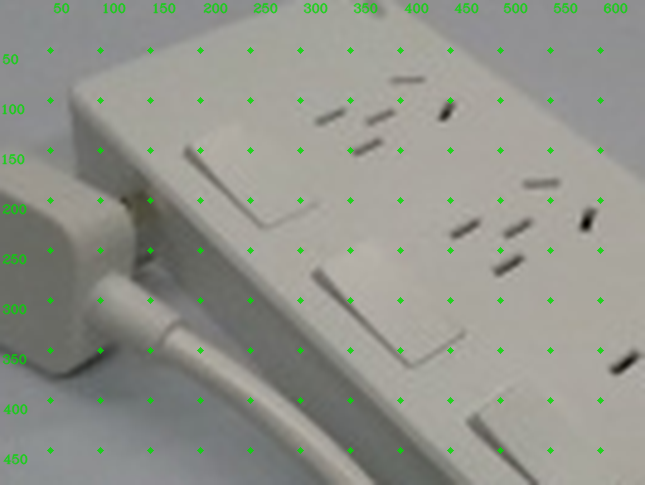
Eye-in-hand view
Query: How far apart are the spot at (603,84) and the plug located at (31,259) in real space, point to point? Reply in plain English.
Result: Approximately 0.167 meters.
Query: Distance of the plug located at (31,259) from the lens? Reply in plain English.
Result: Depth: 0.203 meters.
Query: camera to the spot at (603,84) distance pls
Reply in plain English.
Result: Roughly 0.293 meters.
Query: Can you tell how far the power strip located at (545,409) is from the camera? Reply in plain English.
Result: About 0.181 meters from the camera.
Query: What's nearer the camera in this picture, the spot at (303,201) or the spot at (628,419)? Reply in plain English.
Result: The spot at (628,419) is closest.
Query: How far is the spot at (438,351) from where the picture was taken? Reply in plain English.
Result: It's roughly 0.192 meters from the lens.
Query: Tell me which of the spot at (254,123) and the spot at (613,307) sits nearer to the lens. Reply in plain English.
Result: Going with the spot at (613,307).
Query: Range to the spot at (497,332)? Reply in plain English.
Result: Somewhere near 0.196 meters.
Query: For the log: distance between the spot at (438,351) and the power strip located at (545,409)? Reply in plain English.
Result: Just about 0.023 meters.
